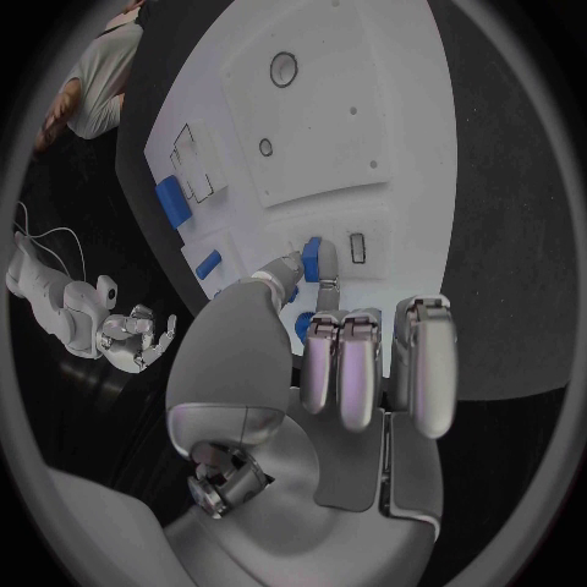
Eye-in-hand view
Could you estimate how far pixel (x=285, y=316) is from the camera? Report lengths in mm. about 241 mm
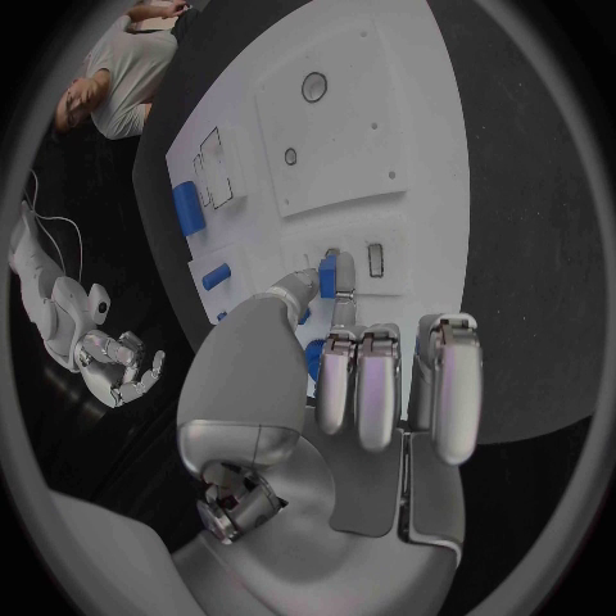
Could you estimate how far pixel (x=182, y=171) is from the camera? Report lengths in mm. about 193 mm
